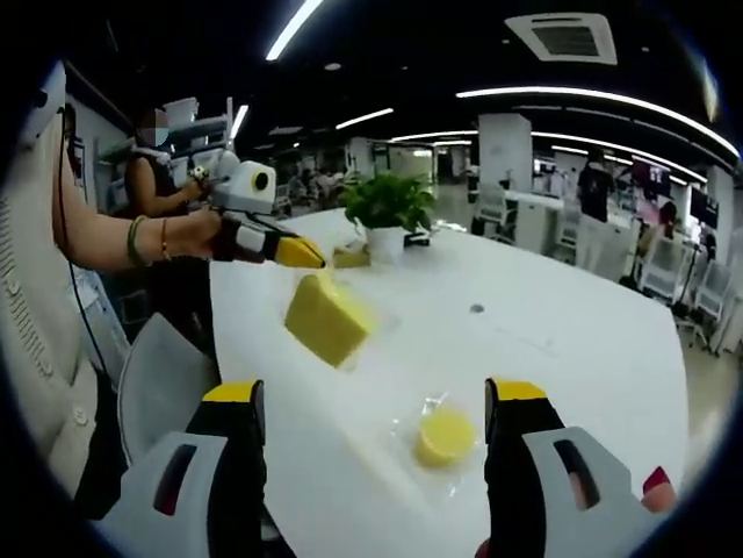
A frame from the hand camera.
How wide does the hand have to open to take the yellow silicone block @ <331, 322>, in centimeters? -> Something like 8.6 centimeters.
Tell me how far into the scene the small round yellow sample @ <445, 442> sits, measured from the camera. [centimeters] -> It's about 25.2 centimeters away.
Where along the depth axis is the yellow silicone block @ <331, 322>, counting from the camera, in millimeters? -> Somewhere near 241 millimeters.
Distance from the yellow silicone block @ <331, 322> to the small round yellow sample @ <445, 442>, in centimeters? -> Around 21.4 centimeters, point to point.
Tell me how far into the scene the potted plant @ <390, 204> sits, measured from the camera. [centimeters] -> Estimated at 80.7 centimeters.
